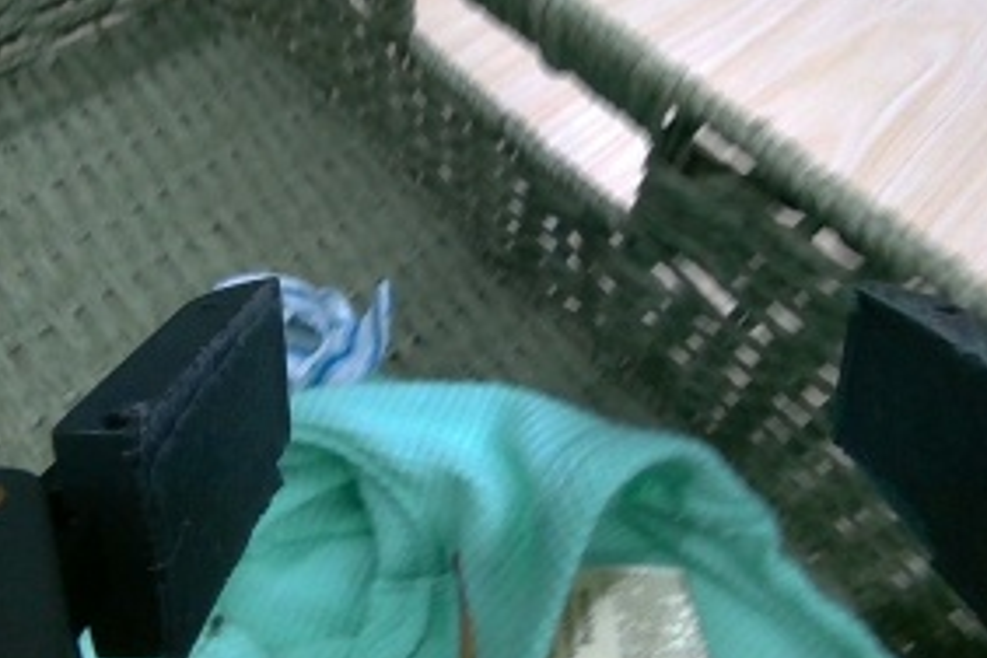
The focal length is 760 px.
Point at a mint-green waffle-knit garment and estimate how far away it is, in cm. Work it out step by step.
Pixel: (439, 470)
Edge pixels: (549, 400), (549, 652)
Size in pixels = 652 − 400 = 252 px
Physical size ≈ 5.4 cm
Distance from the camera = focal length × physical size ÷ size in pixels = 760 × 5.4 ÷ 252 = 16.3 cm
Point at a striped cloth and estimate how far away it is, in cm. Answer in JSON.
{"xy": [334, 337], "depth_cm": 20.1}
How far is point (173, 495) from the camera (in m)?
0.069
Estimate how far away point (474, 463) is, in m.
0.173
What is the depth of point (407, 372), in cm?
23.1
